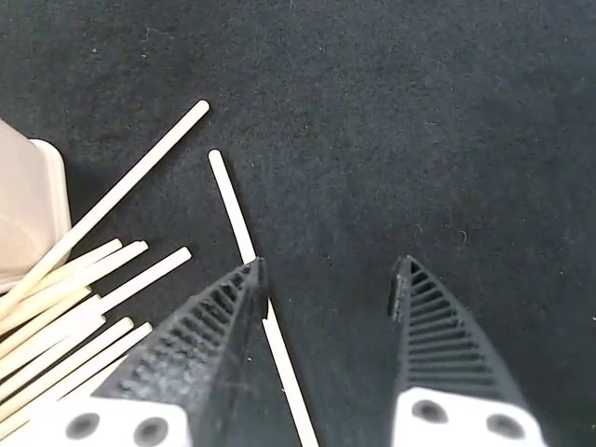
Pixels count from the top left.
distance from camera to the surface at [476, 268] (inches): 6.9
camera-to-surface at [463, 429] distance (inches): 3.0
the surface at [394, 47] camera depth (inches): 8.1
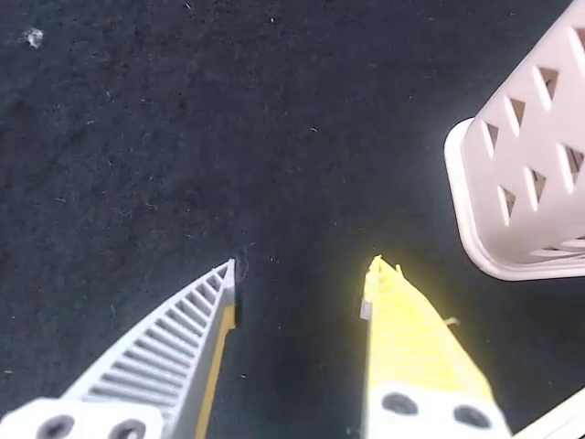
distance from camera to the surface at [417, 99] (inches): 7.8
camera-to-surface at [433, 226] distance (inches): 6.9
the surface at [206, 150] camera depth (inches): 7.2
